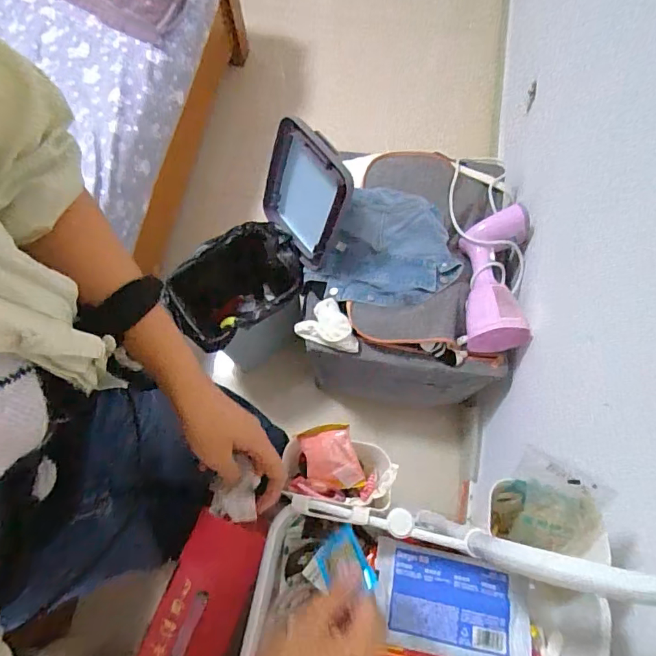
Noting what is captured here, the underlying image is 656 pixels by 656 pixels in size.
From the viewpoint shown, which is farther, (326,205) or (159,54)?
(159,54)

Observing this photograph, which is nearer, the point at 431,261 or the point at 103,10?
the point at 431,261

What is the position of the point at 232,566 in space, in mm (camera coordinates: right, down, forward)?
(-164, 410, 788)

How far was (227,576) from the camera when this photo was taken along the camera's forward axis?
781 millimetres

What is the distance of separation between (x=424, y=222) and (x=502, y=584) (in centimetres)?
66.7

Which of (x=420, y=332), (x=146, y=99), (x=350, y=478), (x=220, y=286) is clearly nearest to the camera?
(x=350, y=478)

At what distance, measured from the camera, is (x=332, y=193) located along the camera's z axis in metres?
0.870

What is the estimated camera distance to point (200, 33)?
1.145 meters

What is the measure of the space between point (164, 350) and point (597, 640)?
1.389 feet

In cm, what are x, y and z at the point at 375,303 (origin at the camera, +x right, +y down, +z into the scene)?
(9.6, -5.0, 92.6)

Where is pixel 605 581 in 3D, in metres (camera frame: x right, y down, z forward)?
(0.178, 0.162, 0.294)

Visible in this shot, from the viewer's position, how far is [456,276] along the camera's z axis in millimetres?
921

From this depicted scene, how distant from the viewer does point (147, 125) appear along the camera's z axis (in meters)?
0.999

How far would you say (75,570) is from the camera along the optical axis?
0.426 meters

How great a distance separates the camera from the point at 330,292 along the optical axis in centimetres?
96.2

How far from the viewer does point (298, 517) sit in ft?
1.518

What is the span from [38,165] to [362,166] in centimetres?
85.8

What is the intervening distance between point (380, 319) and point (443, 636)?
1.871 feet

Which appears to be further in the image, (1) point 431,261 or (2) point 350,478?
(1) point 431,261

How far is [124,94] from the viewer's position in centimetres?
99.8

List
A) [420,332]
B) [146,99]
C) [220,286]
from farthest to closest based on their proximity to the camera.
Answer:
[220,286] > [146,99] > [420,332]

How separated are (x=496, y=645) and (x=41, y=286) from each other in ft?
1.493

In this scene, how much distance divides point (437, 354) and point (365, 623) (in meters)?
0.648
